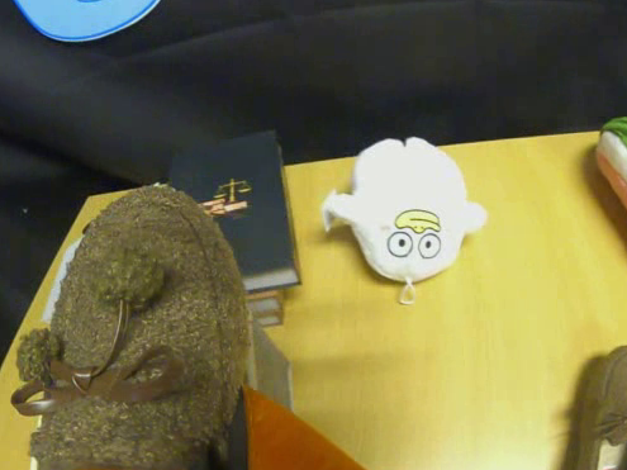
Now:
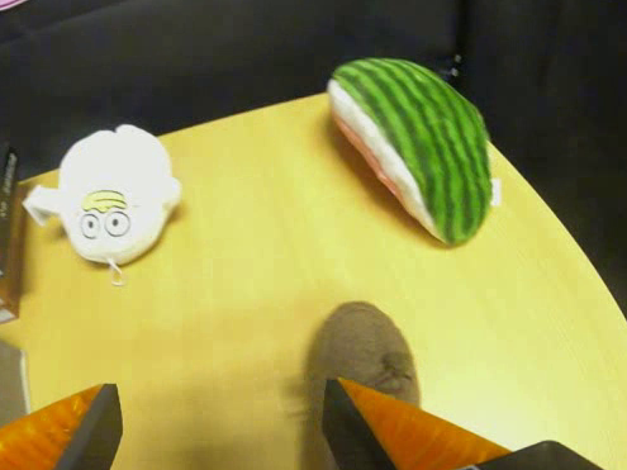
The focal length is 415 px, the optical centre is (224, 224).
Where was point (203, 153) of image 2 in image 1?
[468, 174]
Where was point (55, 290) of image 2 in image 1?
[327, 298]
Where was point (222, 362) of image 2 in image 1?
[506, 390]
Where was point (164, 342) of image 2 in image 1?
[453, 366]
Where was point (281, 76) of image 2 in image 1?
[520, 106]
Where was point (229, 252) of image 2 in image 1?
[512, 283]
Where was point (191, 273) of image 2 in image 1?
[478, 299]
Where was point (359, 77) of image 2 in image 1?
out of view
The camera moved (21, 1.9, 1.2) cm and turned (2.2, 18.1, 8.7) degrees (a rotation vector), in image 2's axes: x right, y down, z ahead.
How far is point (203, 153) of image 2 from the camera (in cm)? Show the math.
In image 1: (468, 174)
Lens distortion: too large to triangulate
Depth by eye ≈ 66.3 cm
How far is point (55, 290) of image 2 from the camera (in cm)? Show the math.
In image 1: (327, 298)
Lens distortion: too large to triangulate
Depth by eye ≈ 51.6 cm
